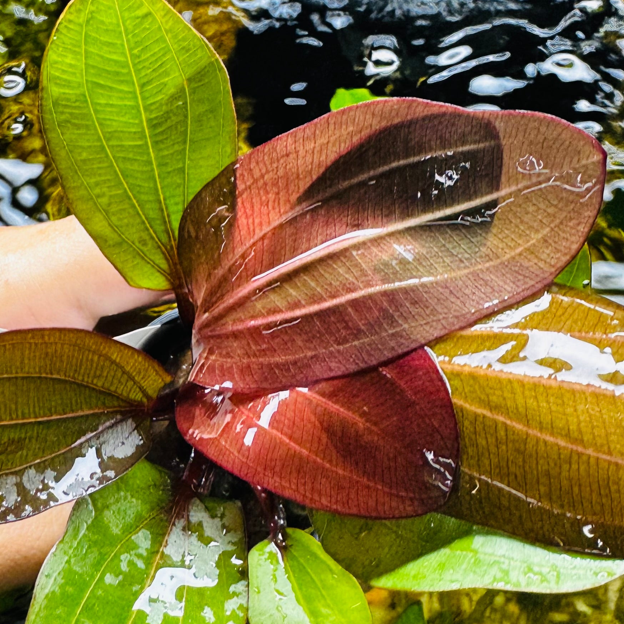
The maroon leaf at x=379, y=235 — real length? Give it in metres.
0.079
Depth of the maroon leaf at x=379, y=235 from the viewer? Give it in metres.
0.206
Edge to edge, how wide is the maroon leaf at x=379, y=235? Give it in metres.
0.044
